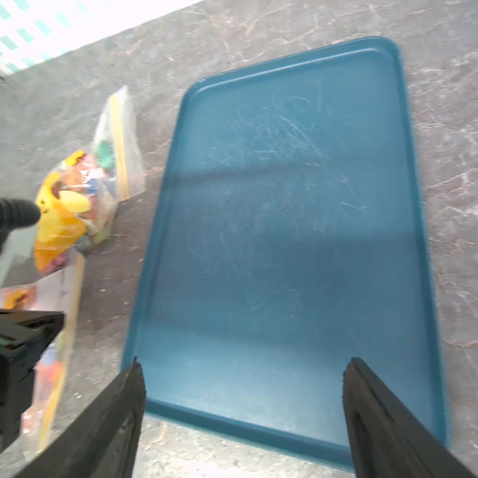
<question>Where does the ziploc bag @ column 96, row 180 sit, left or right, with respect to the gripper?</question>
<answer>left</answer>
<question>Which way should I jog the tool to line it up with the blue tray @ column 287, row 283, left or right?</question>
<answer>right</answer>
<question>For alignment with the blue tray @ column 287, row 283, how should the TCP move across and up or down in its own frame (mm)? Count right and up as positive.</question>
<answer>(42, -63)</answer>
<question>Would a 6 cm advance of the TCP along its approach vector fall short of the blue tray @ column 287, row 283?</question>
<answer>Yes</answer>
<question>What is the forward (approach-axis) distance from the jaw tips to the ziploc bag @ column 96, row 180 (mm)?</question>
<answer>251</answer>
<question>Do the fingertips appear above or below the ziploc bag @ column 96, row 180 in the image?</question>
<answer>Below</answer>
